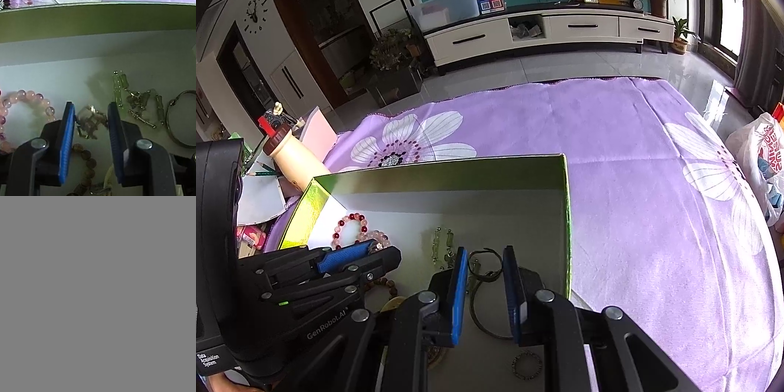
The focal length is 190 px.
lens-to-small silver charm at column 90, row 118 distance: 16.2 cm.
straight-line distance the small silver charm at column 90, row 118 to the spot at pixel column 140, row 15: 9.2 cm.
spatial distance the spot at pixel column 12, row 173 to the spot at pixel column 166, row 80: 16.4 cm.
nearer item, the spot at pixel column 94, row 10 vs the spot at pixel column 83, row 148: The spot at pixel column 94, row 10.
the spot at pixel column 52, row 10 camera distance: 11.1 cm.
